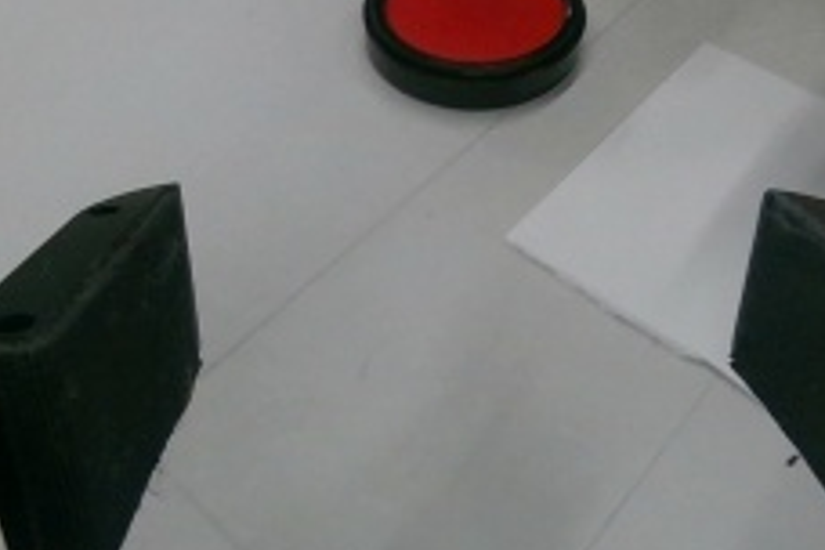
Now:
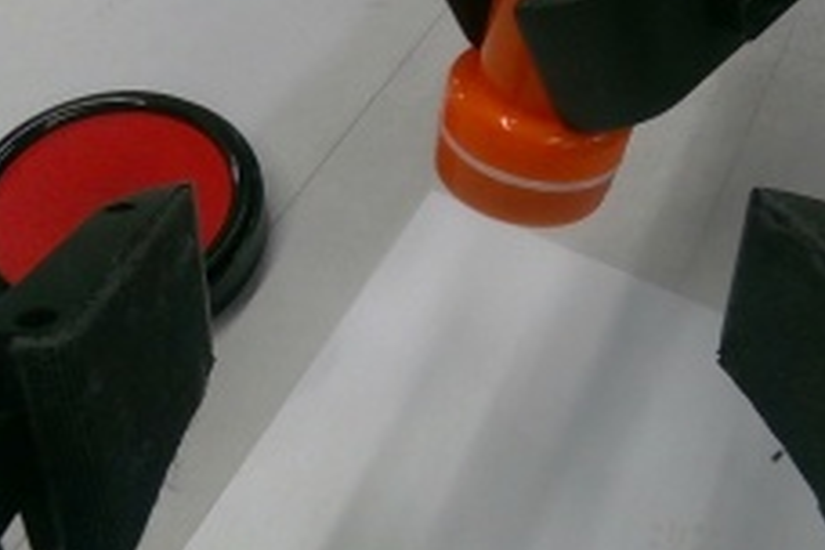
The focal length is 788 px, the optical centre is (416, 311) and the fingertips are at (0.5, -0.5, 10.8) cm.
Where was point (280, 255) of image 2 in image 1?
[586, 69]
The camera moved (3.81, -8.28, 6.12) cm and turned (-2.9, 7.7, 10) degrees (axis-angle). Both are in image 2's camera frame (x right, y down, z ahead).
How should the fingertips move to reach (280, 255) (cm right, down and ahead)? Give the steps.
Match in image 1: (586, 69)
Lens distortion: small
Without the rotation = (586, 69) rotated by (2.9, -7.7, -10) degrees = (432, 12)
Disparity in y = 12 - 255 = -243 px
Pixels from centre = 12 - 311 = -299 px
Depth = (focal length * move down - pixels from centre * move ahead) / disparity = (788 * (-8.28) - (-299) * 6.12) / (-243) = (-6524.64 - (-1829.88)) / (-243) = -4694.76 / (-243) = 19.3 cm
Right of the camera = (x - centre x) * depth / focal length = (280 - 416) * 19.3 / 788 = -3.3 cm
Down from the camera = (y - centre y) * depth / focal length = (255 - 311) * 19.3 / 788 = -1.4 cm
From the fingertips = (right, down, depth) - fingertips = (-3.3, -1.4, 19.3) - (0.5, -0.5, 10.8) = (-3.8, -0.9, 8.5) cm
Would closing now pinch that exact spot? no
